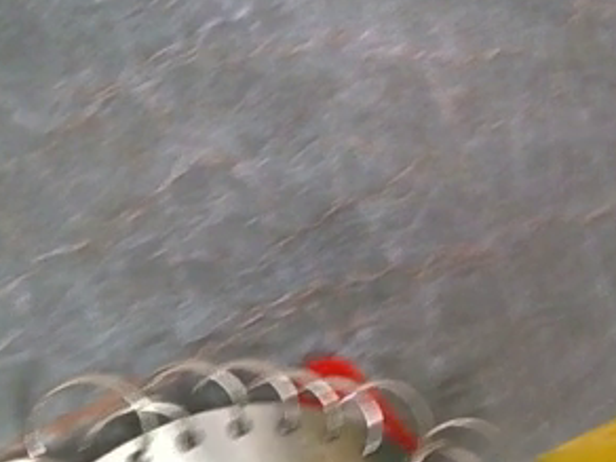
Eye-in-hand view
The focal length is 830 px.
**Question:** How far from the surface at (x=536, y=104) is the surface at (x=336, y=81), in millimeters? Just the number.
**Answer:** 78

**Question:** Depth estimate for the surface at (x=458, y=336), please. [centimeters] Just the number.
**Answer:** 22.6

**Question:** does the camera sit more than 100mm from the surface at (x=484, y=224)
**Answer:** yes

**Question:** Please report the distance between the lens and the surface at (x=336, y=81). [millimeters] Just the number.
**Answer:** 210

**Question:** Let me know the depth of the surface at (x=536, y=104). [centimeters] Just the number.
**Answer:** 25.5

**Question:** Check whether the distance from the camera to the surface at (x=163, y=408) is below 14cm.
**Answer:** no

